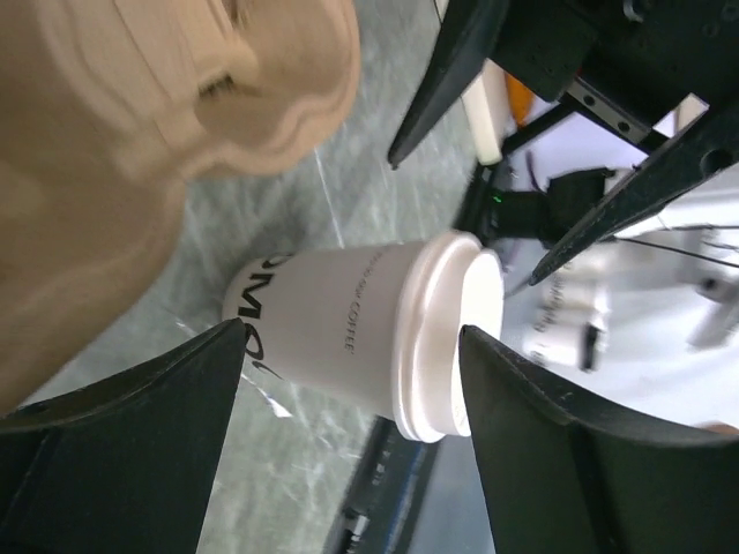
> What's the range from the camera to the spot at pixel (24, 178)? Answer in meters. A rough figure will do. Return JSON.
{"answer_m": 0.13}
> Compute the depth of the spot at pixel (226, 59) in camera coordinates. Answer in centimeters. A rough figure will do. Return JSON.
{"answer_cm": 19}
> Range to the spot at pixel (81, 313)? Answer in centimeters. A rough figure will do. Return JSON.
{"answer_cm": 11}
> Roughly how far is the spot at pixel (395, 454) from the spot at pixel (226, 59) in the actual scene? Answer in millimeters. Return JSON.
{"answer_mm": 349}
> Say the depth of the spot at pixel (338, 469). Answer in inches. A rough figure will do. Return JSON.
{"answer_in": 13}
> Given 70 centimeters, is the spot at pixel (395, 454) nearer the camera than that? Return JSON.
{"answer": true}
